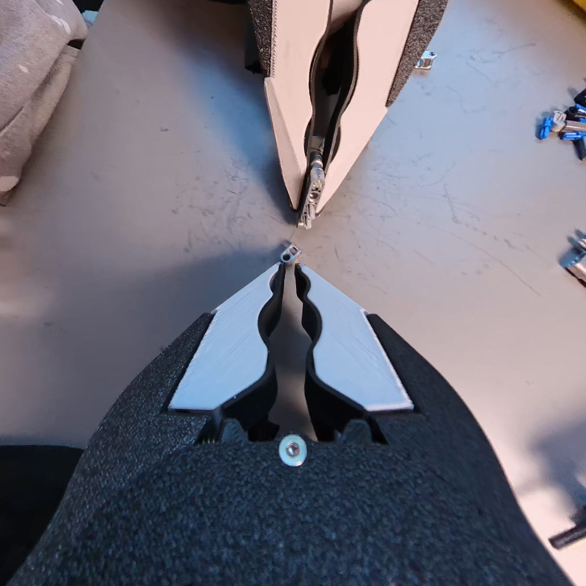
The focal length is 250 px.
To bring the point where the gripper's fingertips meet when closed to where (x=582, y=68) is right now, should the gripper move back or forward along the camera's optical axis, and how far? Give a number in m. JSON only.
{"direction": "forward", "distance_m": 0.043}

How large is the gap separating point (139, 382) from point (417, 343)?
0.146m

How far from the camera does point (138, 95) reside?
19.2 cm

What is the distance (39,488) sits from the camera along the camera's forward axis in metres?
0.120

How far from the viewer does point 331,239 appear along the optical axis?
6.56 inches

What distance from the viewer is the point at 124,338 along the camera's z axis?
15.2cm

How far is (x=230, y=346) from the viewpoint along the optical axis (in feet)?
0.270

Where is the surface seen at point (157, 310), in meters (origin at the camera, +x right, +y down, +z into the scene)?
(-0.086, 0.011, 0.156)

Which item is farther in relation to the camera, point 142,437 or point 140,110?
point 140,110

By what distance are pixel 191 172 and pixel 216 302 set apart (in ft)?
0.320

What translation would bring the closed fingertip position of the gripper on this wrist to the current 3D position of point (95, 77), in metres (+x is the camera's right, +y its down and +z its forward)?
(-0.157, -0.156, 0.042)

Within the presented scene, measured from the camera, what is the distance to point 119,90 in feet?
0.632

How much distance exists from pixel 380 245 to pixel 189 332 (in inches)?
5.17

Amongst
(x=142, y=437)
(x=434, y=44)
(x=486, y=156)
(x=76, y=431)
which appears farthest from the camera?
(x=434, y=44)

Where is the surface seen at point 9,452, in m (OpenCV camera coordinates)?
(-0.153, 0.086, 0.132)

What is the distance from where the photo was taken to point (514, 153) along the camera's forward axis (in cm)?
18.0

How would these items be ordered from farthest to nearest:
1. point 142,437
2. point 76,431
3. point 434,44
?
point 434,44
point 76,431
point 142,437

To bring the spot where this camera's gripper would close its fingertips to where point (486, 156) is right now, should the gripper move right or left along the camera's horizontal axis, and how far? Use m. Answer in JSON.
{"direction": "right", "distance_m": 0.141}

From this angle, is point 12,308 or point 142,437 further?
point 12,308

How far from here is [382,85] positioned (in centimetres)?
12.3

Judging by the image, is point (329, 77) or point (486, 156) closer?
point (329, 77)

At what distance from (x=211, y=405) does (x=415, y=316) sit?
0.135m

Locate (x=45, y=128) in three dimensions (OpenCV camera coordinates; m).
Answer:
(-0.187, -0.124, 0.185)

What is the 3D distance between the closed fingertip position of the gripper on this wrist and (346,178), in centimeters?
8.2

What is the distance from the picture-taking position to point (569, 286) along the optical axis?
0.520ft

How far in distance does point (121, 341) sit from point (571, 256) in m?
0.296

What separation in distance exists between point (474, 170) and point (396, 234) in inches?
3.06
